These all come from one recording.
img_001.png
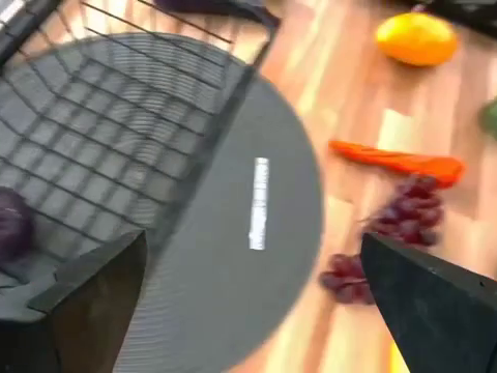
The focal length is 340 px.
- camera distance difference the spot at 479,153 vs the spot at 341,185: 2.2 inches
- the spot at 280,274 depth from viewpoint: 12.5 inches
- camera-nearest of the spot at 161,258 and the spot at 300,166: The spot at 161,258
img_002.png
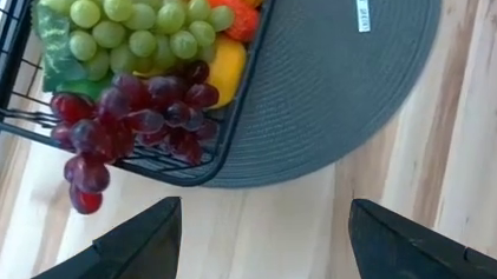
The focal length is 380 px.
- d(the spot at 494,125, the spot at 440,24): 3.8 inches
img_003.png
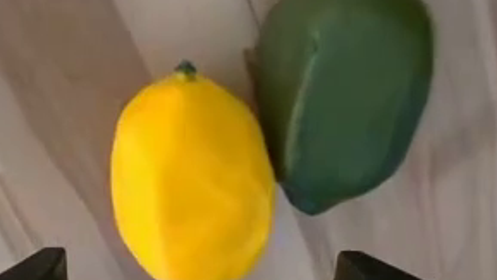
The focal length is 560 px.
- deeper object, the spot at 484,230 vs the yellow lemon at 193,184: The spot at 484,230
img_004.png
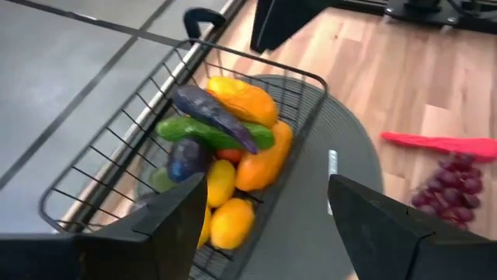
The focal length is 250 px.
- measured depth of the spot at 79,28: 82.7 inches
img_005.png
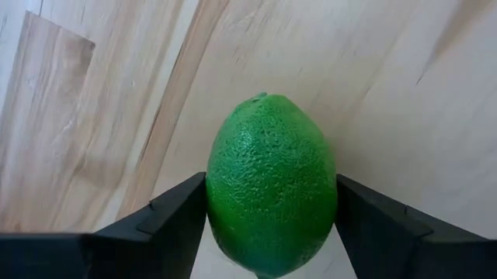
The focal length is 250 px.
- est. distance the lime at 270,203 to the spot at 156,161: 3.2 inches
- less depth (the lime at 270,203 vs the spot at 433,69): The lime at 270,203
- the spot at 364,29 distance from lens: 4.3 inches
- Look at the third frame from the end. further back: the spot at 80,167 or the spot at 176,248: The spot at 80,167
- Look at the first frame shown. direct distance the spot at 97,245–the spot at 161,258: 2.3 inches
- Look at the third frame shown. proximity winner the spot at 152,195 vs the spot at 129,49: The spot at 152,195
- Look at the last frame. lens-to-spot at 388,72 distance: 4.3 inches
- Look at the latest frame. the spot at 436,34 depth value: 4.1 inches
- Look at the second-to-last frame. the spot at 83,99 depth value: 66.7 inches
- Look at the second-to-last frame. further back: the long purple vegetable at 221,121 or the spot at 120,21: The spot at 120,21
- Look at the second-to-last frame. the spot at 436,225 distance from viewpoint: 2.5 inches
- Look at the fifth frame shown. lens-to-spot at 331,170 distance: 3.4 inches
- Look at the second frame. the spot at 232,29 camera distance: 11.6 inches
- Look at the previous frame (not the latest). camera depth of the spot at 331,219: 13.4 inches
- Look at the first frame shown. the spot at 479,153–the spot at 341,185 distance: 7.7 inches
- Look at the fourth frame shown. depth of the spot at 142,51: 73.7 inches
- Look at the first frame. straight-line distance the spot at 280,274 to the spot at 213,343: 3.4 inches
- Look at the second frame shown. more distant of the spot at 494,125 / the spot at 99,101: The spot at 494,125
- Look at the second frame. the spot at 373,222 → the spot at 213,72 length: 8.8 inches
